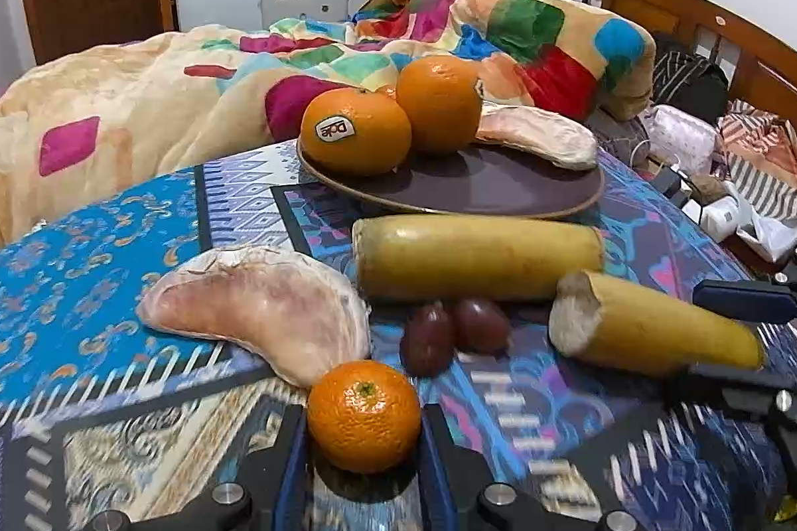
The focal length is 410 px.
Before I do anything, I need to know how wide the small mandarin at (362, 415) is.
Approximately 3.1 centimeters.

Distance of the patterned cloth at (98, 298) from the lens?
Approximately 17.7 centimeters.

what depth is the colourful patchwork blanket at (245, 79) at
Approximately 40.1 centimeters.

Taking depth into account, what's the distance between the small mandarin at (362, 415) and the patterned cloth at (98, 298)?
Approximately 15.8 centimeters.

